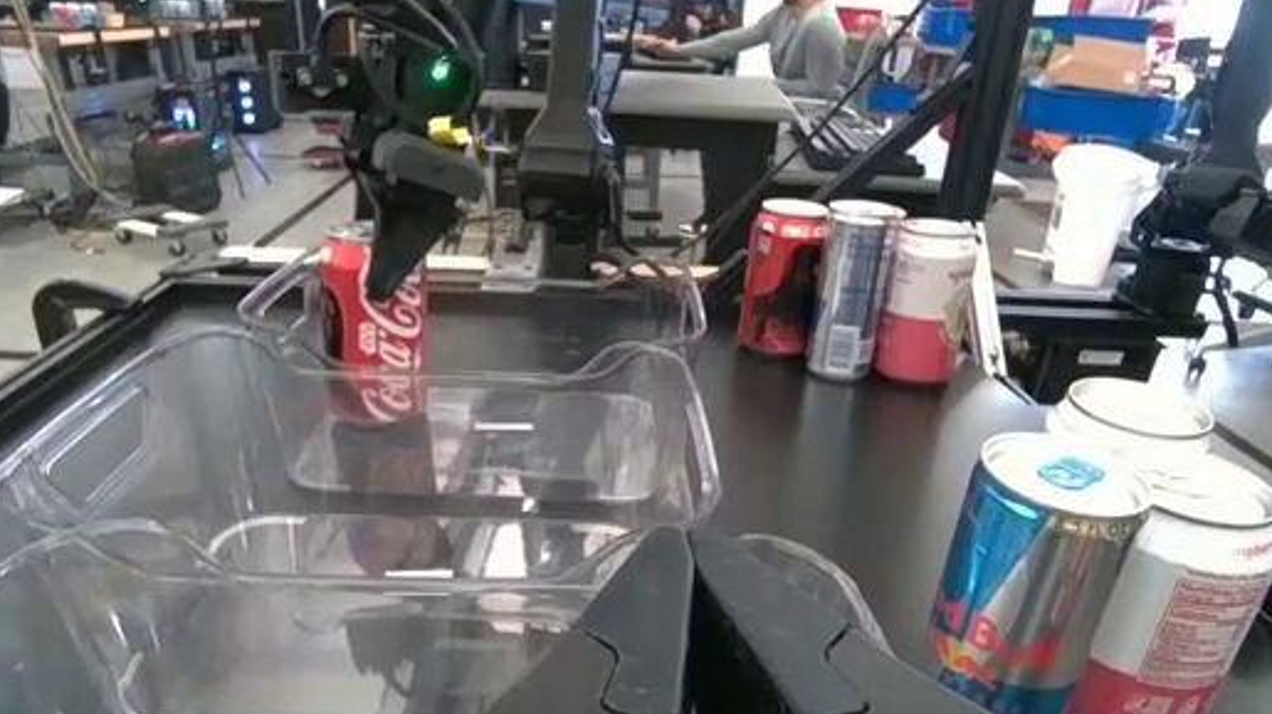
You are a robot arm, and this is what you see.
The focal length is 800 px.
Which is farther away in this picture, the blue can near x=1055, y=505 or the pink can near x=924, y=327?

The pink can sits farther back.

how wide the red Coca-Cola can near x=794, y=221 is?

Just about 57mm.

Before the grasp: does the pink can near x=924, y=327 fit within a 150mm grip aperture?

yes

